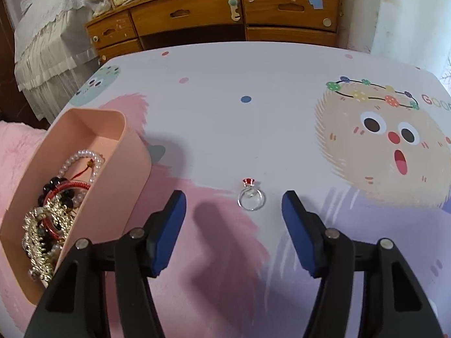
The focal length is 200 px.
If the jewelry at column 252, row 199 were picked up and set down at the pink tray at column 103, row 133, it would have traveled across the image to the left.
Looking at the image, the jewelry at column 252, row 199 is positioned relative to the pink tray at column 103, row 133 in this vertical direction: down.
